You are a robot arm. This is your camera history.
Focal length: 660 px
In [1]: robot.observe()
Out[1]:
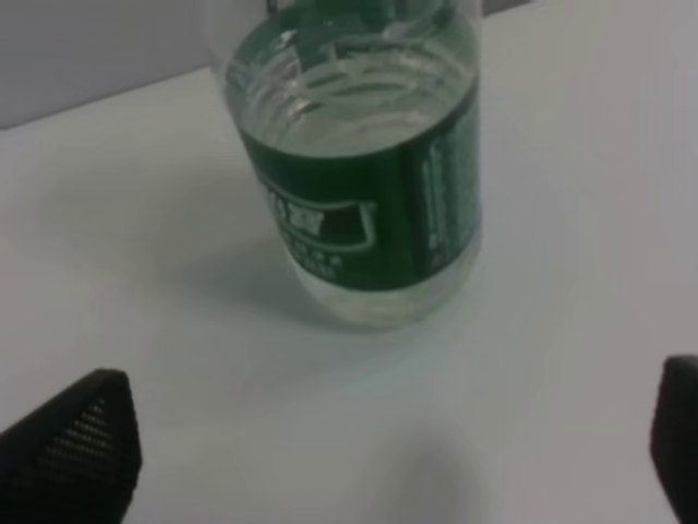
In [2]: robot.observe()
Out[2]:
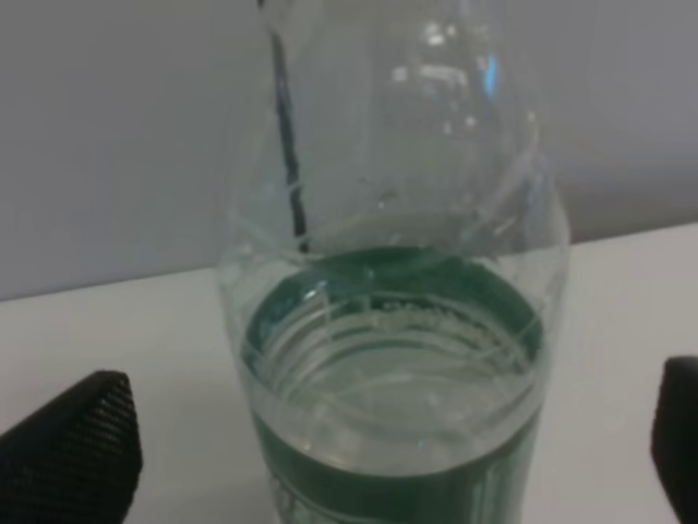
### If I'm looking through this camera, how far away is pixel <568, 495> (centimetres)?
22

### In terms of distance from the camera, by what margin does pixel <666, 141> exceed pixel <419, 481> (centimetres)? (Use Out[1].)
5

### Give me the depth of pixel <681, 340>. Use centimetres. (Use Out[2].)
27

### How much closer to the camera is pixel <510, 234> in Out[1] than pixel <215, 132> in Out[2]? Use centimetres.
10

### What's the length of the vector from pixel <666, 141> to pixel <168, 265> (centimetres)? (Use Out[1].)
16

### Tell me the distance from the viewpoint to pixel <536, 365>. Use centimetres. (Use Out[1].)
16

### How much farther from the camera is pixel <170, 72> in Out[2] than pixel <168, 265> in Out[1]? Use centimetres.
6

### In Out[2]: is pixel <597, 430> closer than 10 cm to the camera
nope

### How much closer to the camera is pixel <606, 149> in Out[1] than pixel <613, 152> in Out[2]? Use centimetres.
12

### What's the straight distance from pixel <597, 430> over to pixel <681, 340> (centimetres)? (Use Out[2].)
6

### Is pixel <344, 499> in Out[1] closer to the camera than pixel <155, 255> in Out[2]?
yep

